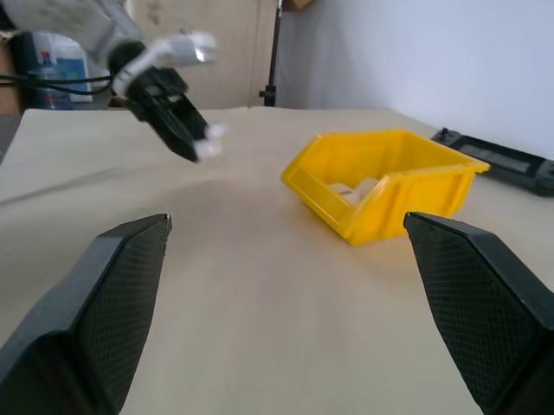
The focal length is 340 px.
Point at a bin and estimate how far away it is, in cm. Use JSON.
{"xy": [424, 176], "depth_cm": 32.0}
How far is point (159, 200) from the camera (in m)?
0.385
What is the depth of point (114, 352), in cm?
6.5
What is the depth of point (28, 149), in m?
0.476
